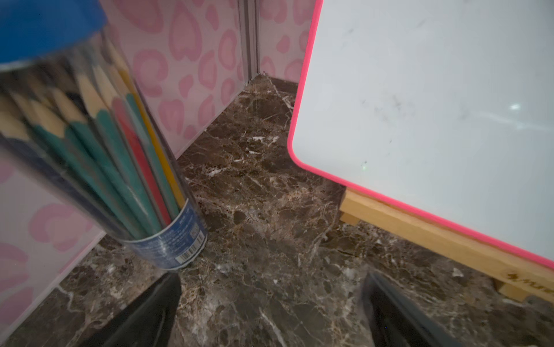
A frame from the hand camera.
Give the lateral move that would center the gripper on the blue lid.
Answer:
left by 75 mm
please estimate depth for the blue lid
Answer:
65 mm
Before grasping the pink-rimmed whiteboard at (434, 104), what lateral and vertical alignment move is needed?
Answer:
right by 123 mm / up by 65 mm
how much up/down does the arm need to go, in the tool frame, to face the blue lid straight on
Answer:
up by 100 mm
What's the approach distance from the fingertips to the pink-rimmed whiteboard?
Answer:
89 mm
